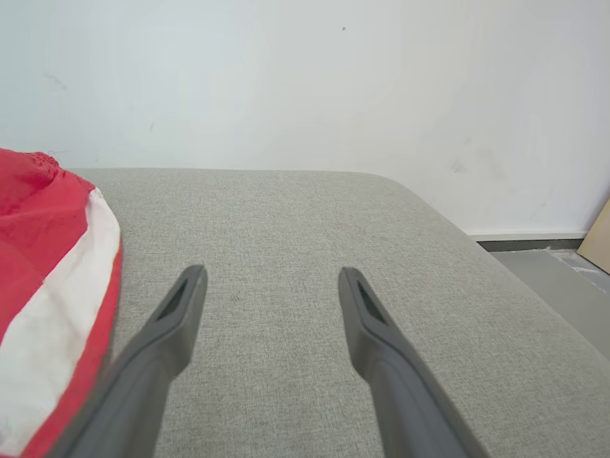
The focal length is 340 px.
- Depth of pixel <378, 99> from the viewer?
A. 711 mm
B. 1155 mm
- A
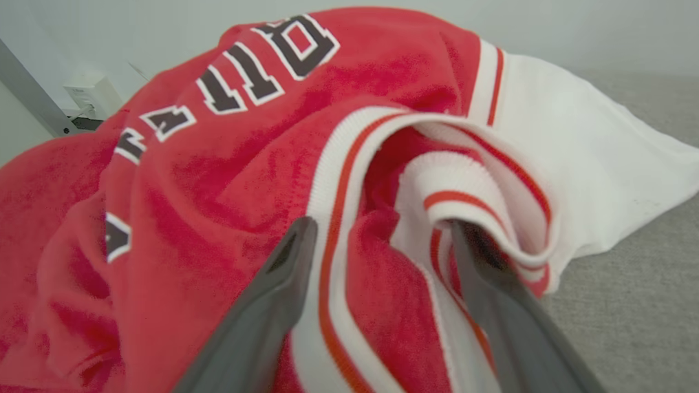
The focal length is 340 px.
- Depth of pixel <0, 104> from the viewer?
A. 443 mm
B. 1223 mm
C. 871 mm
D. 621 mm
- D
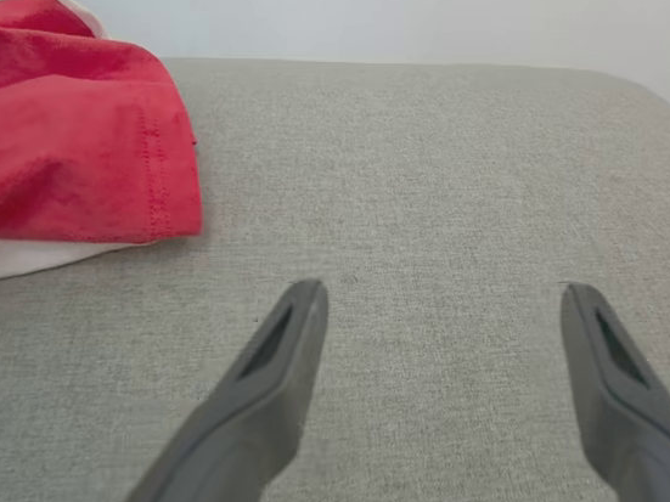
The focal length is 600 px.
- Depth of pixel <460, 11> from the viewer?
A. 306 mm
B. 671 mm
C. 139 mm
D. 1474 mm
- B
